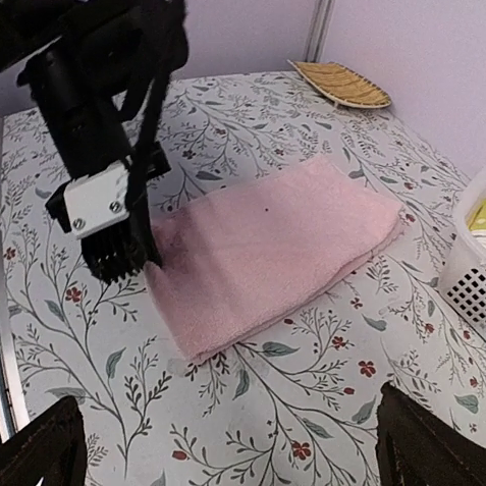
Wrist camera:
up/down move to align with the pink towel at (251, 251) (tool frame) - down 7.3 centimeters
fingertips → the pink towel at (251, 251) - 26.1 centimeters
